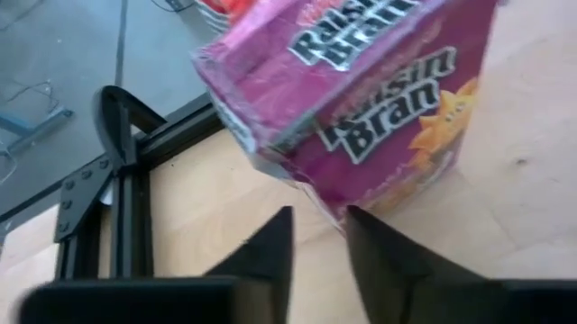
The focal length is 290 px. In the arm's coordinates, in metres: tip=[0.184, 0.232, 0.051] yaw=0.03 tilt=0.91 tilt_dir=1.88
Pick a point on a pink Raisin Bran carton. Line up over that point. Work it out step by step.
Pink Raisin Bran carton: at (339, 76)
Spot straight below the gripper: (317, 215)
Error right in the picture ≈ 0.021 m
Error up in the picture ≈ 0.011 m
Picture right, in the arm's axes = (cos(yaw), sin(yaw)) = (cos(0.03), sin(0.03)) = (1.000, 0.030)
Picture up, in the arm's axes = (-sin(yaw), cos(yaw)) = (-0.030, 1.000)
Move = error right × picture right + error up × picture up = 0.021 × (1.000, 0.030) + 0.011 × (-0.030, 1.000) = (0.021, 0.012) m
Goal = tip + move = (0.184, 0.232) + (0.021, 0.012) = (0.205, 0.244) m
Distance to move = √(0.021² + 0.012²) = 0.024 m
Lined up before moving (within 0.02 m)? 0.024 ≥ 0.02, so no
